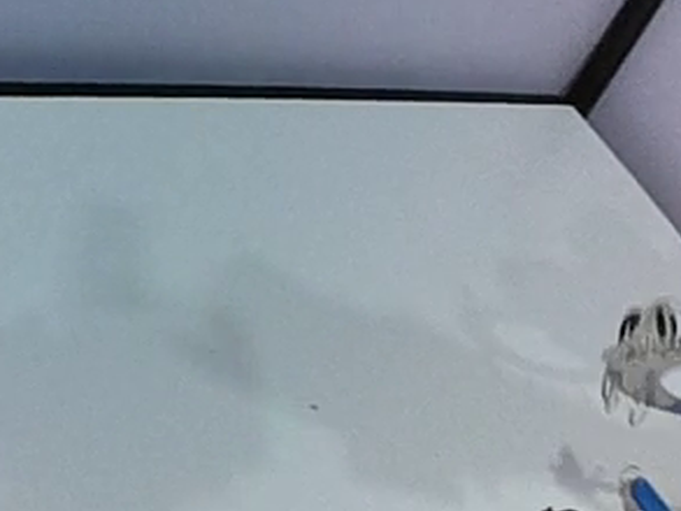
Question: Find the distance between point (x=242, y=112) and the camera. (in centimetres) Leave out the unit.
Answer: 66.0

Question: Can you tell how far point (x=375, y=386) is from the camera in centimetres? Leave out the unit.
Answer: 52.0

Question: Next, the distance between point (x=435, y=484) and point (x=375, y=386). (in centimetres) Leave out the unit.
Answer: 7.6

